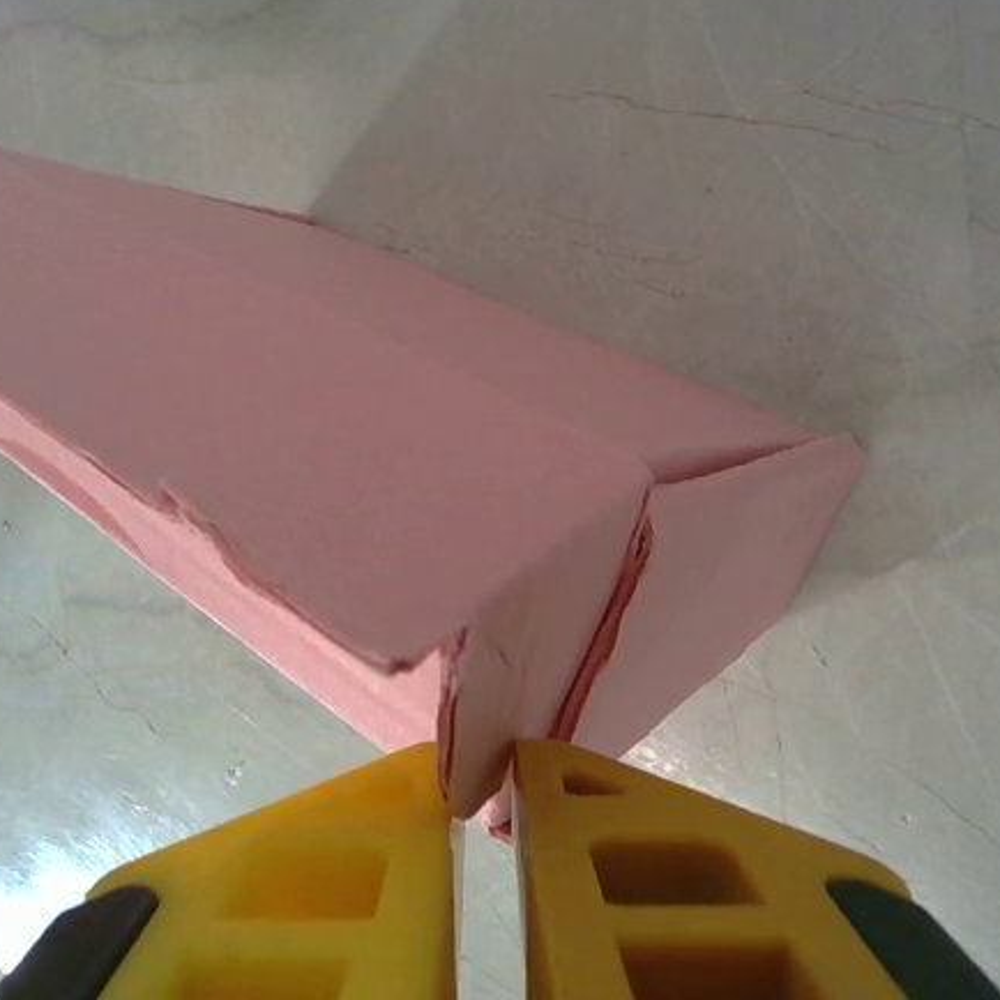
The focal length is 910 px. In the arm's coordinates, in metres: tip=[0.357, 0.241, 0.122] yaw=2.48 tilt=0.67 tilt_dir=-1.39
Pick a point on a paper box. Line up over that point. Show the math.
Paper box: pixel (473, 521)
Where the gripper would land: (598, 713)
Error right in the image: about 0.000 m
Error up in the image: about 0.028 m
Image right, in the arm's axes = (cos(yaw), sin(yaw)) = (cos(2.48), sin(2.48)) = (-0.789, 0.614)
Image up, in the arm's axes = (-sin(yaw), cos(yaw)) = (-0.614, -0.789)
Move = error right * image right + error up * image up = 0.000 * (-0.789, 0.614) + 0.028 * (-0.614, -0.789) = (-0.017, -0.022) m
Target = tip + move = (0.357, 0.241) + (-0.017, -0.022) = (0.340, 0.219) m
Length of the move = sqrt((-0.017)^2 + (-0.022)^2) = 0.028 m
Already lined up (within 0.02 m)? 0.028 >= 0.02, so no
